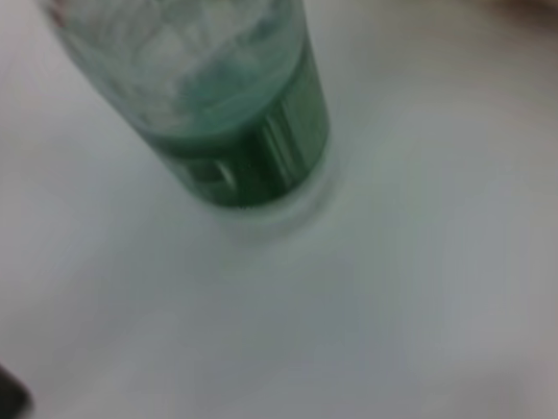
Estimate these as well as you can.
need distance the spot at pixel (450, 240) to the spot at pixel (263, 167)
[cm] 8.0
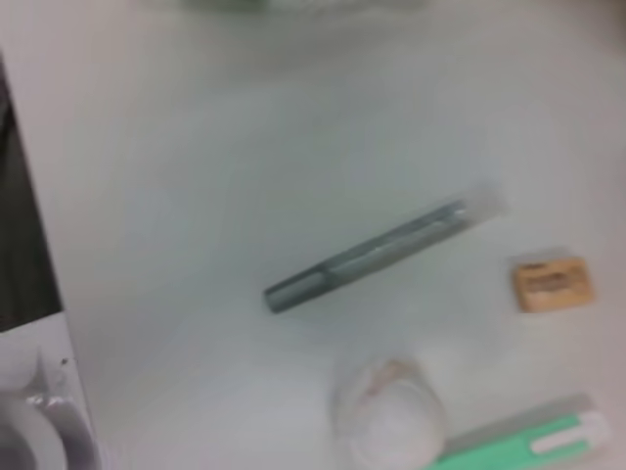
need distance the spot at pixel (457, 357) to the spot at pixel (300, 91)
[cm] 16.6
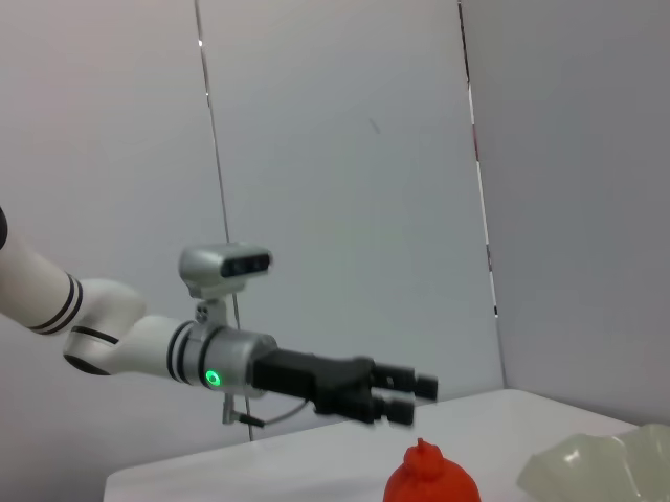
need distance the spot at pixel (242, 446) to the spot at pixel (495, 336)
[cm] 42.4
